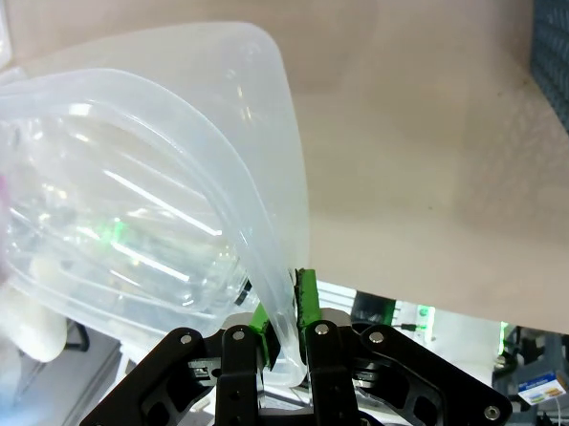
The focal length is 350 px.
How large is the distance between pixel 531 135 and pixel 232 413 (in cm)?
29.3

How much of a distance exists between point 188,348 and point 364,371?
58 millimetres

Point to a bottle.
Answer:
[121, 234]

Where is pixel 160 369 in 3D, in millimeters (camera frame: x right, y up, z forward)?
(-38, -48, 94)

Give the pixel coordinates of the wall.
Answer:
[254, 149]

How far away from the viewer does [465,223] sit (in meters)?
0.31

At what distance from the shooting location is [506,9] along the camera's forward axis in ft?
0.60

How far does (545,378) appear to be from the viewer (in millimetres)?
1089

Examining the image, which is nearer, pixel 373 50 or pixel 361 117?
pixel 373 50

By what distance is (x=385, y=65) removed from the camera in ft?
0.81

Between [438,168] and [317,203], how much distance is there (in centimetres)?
12.9

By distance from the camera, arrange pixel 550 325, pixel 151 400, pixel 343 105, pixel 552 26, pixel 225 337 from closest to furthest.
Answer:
pixel 151 400, pixel 225 337, pixel 552 26, pixel 343 105, pixel 550 325

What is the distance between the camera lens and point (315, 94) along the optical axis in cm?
28.5

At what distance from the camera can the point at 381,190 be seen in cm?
32.3

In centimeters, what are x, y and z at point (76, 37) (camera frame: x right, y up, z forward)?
(-24.9, 21.1, 32.6)

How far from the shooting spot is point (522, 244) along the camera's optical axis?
29.7 centimetres

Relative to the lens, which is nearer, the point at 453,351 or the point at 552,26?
the point at 552,26

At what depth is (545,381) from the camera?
3.545 ft

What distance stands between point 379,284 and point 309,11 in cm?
30.7
